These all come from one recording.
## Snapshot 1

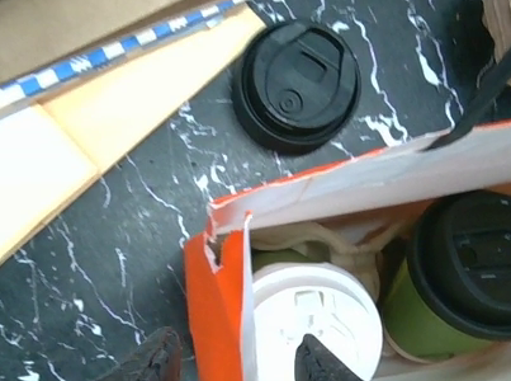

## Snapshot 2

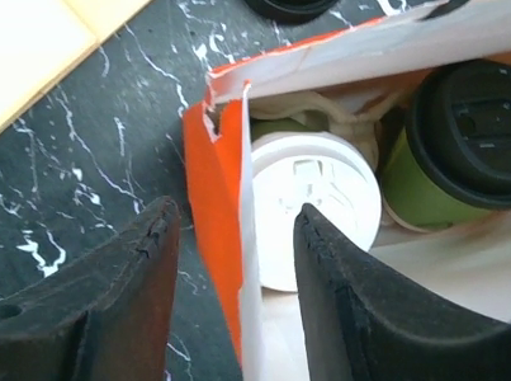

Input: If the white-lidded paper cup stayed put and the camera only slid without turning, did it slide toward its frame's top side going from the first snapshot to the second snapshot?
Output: No
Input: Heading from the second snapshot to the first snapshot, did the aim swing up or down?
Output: Up
